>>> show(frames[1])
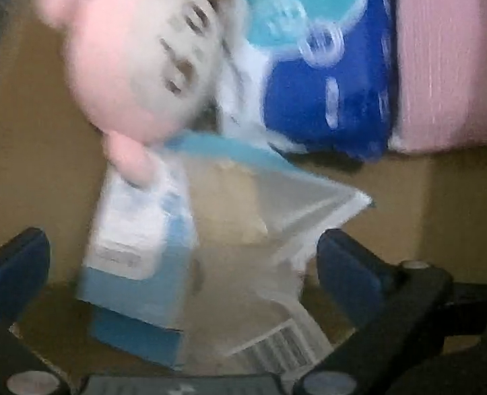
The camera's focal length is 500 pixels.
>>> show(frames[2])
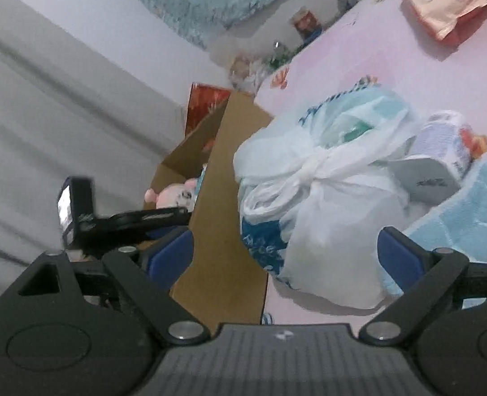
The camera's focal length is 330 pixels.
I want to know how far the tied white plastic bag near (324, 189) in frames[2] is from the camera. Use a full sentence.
The camera depth at the tied white plastic bag near (324, 189) in frames[2] is 29.3 centimetres.
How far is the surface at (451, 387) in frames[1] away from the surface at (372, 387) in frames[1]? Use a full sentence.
The straight-line distance between the surface at (451, 387) in frames[1] and the surface at (372, 387) in frames[1] is 1.1 centimetres.
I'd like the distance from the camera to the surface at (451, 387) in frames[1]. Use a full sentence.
Relative to the camera, the surface at (451, 387) in frames[1] sits at a depth of 6.0 centimetres.
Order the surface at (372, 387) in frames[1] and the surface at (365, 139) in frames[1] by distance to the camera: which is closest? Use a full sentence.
Of the surface at (372, 387) in frames[1] and the surface at (365, 139) in frames[1], nearest the camera position is the surface at (372, 387) in frames[1].
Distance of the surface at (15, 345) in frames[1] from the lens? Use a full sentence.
The distance between the lens and the surface at (15, 345) in frames[1] is 6.6 centimetres.
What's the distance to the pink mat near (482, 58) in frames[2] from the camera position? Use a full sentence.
Looking through the camera, the pink mat near (482, 58) in frames[2] is about 25.5 centimetres away.
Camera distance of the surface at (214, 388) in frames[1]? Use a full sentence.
In camera coordinates, the surface at (214, 388) in frames[1] has a depth of 6.2 centimetres.
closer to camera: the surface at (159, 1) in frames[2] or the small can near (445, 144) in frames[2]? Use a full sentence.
Between the small can near (445, 144) in frames[2] and the surface at (159, 1) in frames[2], the nearer to the camera turns out to be the small can near (445, 144) in frames[2].
